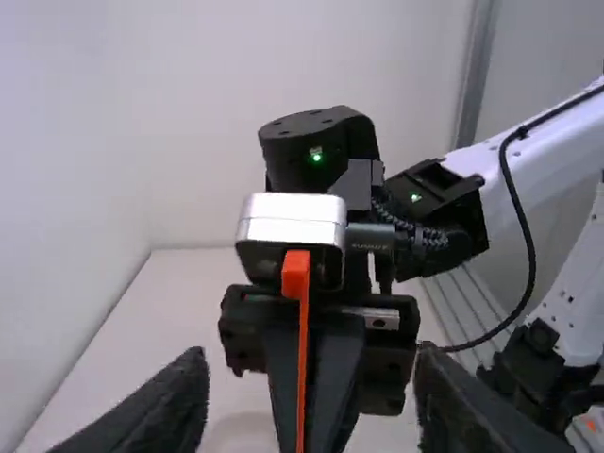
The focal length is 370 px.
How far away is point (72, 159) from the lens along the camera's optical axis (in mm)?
677

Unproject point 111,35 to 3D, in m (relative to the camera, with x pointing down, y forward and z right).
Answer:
(-0.398, 0.744, -0.405)

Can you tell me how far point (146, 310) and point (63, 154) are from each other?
1.119ft

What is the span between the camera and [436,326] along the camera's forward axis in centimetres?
71.7

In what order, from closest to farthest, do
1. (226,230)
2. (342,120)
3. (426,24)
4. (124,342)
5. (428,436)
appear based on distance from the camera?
(428,436) → (342,120) → (124,342) → (426,24) → (226,230)

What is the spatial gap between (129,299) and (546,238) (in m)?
1.087

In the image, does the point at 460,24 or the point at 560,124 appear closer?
the point at 560,124

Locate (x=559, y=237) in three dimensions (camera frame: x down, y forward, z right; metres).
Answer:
(0.020, 1.016, 0.693)

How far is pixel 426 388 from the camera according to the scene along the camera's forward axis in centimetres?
8.5

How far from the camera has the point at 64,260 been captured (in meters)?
0.651

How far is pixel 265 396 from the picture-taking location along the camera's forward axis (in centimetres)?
58.1

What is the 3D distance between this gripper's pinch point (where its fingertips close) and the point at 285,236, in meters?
0.052

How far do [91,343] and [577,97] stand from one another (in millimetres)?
808

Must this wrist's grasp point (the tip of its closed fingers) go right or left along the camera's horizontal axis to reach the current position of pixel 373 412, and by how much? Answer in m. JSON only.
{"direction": "right", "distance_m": 0.034}

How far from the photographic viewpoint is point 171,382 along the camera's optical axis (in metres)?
0.071

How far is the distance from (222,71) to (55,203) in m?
0.417

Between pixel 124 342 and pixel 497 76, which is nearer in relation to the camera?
pixel 124 342

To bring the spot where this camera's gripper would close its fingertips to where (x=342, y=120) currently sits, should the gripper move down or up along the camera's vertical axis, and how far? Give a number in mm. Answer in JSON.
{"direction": "up", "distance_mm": 101}

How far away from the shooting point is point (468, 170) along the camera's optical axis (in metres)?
0.269

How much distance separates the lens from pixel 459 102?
0.826 metres

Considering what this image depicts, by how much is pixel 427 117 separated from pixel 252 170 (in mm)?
431

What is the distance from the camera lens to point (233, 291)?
191 mm

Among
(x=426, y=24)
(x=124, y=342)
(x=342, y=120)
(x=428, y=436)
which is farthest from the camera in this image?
(x=426, y=24)

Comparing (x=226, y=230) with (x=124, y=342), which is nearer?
(x=124, y=342)

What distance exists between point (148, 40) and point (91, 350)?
0.623 metres

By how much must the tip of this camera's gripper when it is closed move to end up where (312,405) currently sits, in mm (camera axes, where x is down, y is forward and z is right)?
(37, 54, 1)

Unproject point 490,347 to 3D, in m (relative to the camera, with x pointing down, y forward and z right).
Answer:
(0.203, 0.631, 0.311)
